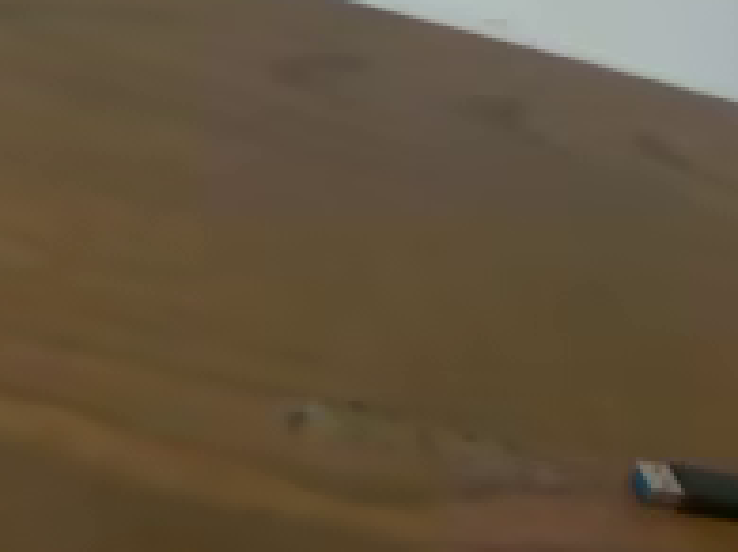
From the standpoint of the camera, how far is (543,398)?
40.8cm

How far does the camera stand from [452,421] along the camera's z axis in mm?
385

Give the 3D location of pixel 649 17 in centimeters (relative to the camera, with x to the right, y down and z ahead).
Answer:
(13.4, -12.7, 61.2)

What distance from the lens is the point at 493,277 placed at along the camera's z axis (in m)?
0.45

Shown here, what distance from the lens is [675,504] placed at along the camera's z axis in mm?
388

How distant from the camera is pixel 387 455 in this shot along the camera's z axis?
36.5cm

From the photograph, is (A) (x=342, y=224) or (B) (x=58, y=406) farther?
(A) (x=342, y=224)

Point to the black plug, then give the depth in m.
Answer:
(705, 489), 0.393 m

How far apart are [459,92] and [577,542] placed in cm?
25.5

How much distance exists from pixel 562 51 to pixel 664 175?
10.1 centimetres

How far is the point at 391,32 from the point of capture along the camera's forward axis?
59.3 centimetres

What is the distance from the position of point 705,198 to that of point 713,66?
0.354 feet

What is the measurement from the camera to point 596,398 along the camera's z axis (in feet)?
1.36

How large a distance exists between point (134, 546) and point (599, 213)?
268mm

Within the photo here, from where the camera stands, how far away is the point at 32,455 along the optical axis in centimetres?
32.1

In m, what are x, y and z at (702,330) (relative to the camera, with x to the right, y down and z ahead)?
(0.118, 0.018, 0.469)

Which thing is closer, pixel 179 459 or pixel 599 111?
pixel 179 459

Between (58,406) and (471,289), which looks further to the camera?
(471,289)
